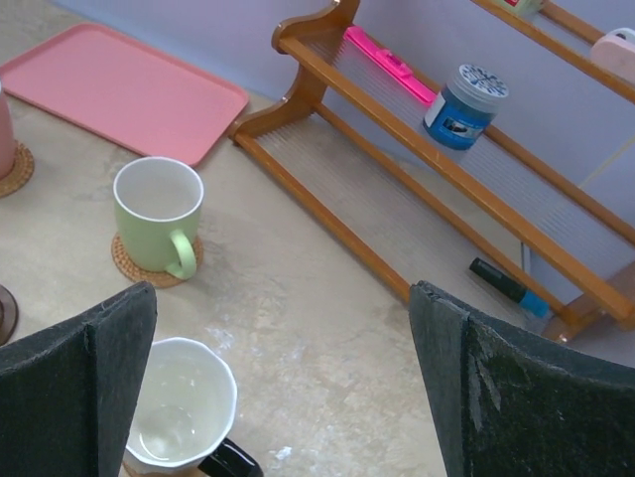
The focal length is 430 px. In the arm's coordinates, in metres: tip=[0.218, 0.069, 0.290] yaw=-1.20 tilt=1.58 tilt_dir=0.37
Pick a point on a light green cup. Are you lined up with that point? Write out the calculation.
Light green cup: at (157, 188)
Going straight down, the gripper lands at: (223, 430)
Gap right in the image ≈ -0.086 m
Gap up in the image ≈ 0.235 m
Image right, in the arm's axes = (cos(yaw), sin(yaw)) = (cos(-1.20), sin(-1.20)) = (0.362, -0.932)
Image up, in the arm's axes = (-sin(yaw), cos(yaw)) = (0.932, 0.362)
Move = gap right × image right + gap up × image up = -0.086 × (0.362, -0.932) + 0.235 × (0.932, 0.362) = (0.188, 0.165) m
New position = tip + move = (0.218, 0.069) + (0.188, 0.165) = (0.406, 0.234) m
Distance to move = √(0.188² + 0.165²) = 0.250 m
Lined up (within 0.02 m)? 0.250 ≥ 0.02, so no
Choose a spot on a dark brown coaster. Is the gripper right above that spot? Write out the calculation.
Dark brown coaster: at (5, 308)
Going straight down, the gripper lands at: (223, 430)
Gap right in the image ≈ -0.204 m
Gap up in the image ≈ 0.122 m
Image right, in the arm's axes = (cos(yaw), sin(yaw)) = (cos(-1.20), sin(-1.20)) = (0.362, -0.932)
Image up, in the arm's axes = (-sin(yaw), cos(yaw)) = (0.932, 0.362)
Move = gap right × image right + gap up × image up = -0.204 × (0.362, -0.932) + 0.122 × (0.932, 0.362) = (0.040, 0.234) m
New position = tip + move = (0.218, 0.069) + (0.040, 0.234) = (0.258, 0.303) m
Distance to move = √(0.040² + 0.234²) = 0.237 m
Lined up (within 0.02 m)? 0.237 ≥ 0.02, so no
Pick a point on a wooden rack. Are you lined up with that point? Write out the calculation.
Wooden rack: at (624, 295)
Going straight down, the gripper lands at: (223, 430)
Gap right in the image ≈ 0.369 m
Gap up in the image ≈ 0.139 m
Image right, in the arm's axes = (cos(yaw), sin(yaw)) = (cos(-1.20), sin(-1.20)) = (0.362, -0.932)
Image up, in the arm's axes = (-sin(yaw), cos(yaw)) = (0.932, 0.362)
Move = gap right × image right + gap up × image up = 0.369 × (0.362, -0.932) + 0.139 × (0.932, 0.362) = (0.263, -0.294) m
New position = tip + move = (0.218, 0.069) + (0.263, -0.294) = (0.481, -0.225) m
Distance to move = √(0.263² + (-0.294)²) = 0.394 m
Lined up (within 0.02 m)? 0.394 ≥ 0.02, so no
